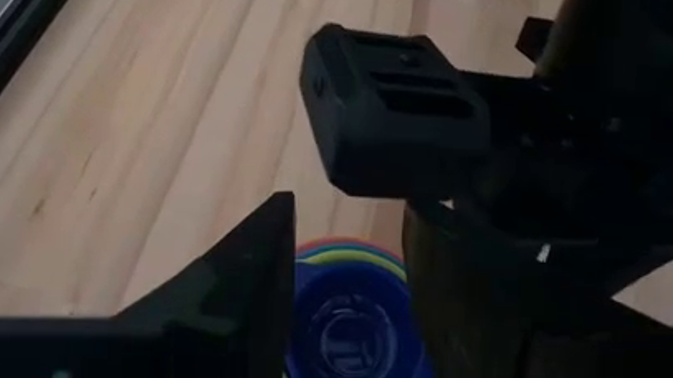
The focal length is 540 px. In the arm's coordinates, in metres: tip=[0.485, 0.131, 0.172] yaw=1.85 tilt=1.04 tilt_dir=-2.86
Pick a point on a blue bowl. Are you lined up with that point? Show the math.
Blue bowl: pixel (348, 347)
Going straight down, the gripper lands at: (337, 372)
Offset right in the image ≈ 0.005 m
Offset up in the image ≈ 0.010 m
Image right, in the arm's axes = (cos(yaw), sin(yaw)) = (cos(1.85), sin(1.85)) = (-0.276, 0.961)
Image up, in the arm's axes = (-sin(yaw), cos(yaw)) = (-0.961, -0.276)
Move = offset right · image right + offset up · image up = 0.005 · (-0.276, 0.961) + 0.010 · (-0.961, -0.276) = (-0.011, 0.002) m
New position = tip + move = (0.485, 0.131) + (-0.011, 0.002) = (0.474, 0.133) m
Distance to move = √((-0.011)² + 0.002²) = 0.011 m
Lined up (within 0.02 m)? 0.011 < 0.02, so yes
